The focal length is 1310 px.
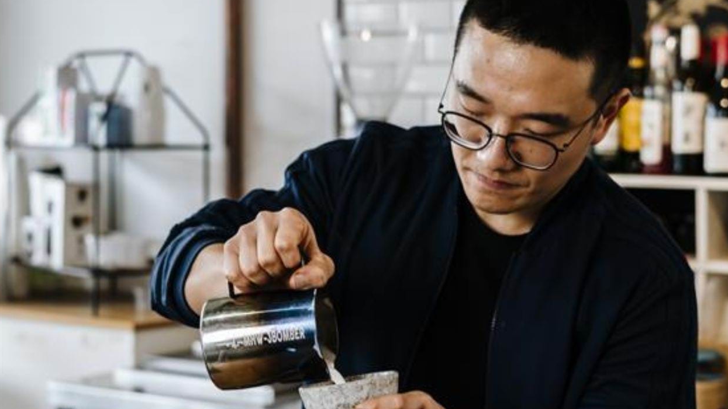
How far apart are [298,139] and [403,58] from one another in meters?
0.52

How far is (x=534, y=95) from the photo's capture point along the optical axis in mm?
1515

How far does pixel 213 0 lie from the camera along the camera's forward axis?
12.6 ft

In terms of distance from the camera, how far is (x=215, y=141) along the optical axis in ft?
12.7

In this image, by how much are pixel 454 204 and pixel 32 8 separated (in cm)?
287

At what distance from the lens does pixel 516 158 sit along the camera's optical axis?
61.0 inches

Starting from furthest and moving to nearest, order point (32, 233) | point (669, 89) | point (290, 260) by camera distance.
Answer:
point (32, 233) > point (669, 89) > point (290, 260)

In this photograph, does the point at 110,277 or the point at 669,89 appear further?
the point at 110,277

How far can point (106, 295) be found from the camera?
4040mm

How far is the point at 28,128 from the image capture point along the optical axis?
13.1 feet

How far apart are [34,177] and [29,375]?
0.60 meters

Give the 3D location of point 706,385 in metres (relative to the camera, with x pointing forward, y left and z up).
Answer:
(2.81, -0.73, -0.39)

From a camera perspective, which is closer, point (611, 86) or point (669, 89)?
point (611, 86)

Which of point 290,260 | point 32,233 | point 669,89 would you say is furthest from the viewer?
point 32,233

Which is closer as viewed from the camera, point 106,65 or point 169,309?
point 169,309

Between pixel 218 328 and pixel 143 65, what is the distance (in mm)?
2324

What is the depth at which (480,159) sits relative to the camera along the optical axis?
61.2 inches

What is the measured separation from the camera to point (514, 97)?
1.52 metres

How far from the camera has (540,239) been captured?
1.73m

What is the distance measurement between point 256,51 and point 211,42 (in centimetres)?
17

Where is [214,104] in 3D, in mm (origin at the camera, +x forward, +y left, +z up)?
(3874, 441, 296)

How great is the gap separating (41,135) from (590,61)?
104 inches

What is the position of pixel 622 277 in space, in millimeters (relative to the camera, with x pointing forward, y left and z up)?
(1677, -331, -93)
